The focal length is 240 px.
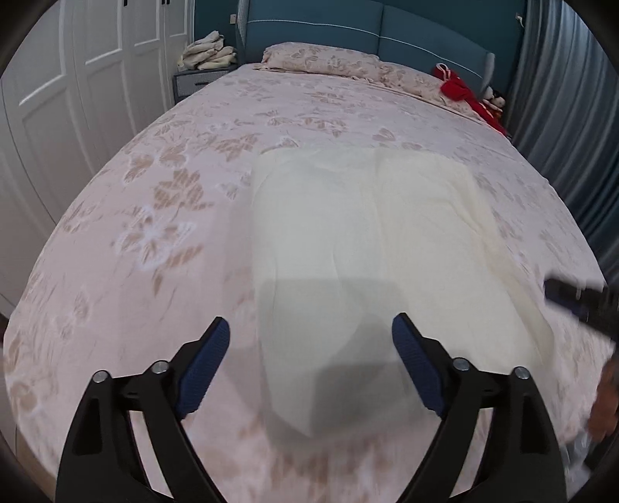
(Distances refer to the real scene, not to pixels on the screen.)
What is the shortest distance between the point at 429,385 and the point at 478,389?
1.9 cm

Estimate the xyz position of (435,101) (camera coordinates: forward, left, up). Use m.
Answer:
(1.048, -0.736, 0.871)

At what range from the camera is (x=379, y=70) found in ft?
3.330

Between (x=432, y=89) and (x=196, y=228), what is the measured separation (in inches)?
58.72

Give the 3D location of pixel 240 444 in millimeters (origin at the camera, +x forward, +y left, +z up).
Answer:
(144, 58, -162)

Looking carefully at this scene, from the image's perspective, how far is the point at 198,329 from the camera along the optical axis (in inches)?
8.11

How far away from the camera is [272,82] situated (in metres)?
0.816

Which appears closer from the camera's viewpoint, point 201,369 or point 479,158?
point 201,369

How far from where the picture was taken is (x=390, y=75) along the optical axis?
1.019 metres

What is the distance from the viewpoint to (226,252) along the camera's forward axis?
269mm

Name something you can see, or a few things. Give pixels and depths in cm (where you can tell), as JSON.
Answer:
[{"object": "red cloth", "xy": [464, 92], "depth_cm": 101.5}, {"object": "grey curtain", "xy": [560, 96]}, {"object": "cream garment", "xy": [363, 228]}, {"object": "teal headboard", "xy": [309, 27]}, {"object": "floral pink bed cover", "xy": [154, 231], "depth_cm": 27.1}, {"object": "pillow", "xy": [320, 58], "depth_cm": 98.1}]

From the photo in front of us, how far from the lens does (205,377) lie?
77mm

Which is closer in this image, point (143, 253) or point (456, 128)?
point (143, 253)

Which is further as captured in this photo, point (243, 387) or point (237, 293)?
point (237, 293)

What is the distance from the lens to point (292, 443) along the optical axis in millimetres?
152

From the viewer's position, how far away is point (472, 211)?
206mm

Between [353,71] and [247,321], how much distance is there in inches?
53.15

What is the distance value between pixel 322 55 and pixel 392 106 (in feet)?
1.960
